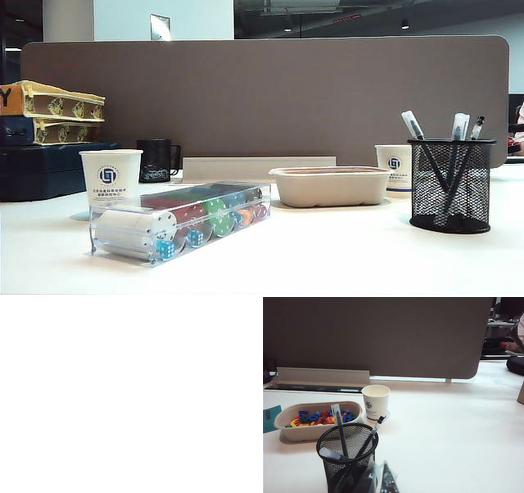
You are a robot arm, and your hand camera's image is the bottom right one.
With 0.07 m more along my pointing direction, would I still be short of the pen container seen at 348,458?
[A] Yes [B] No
[A] Yes
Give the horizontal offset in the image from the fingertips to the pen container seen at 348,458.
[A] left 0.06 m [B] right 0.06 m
[A] left 0.06 m
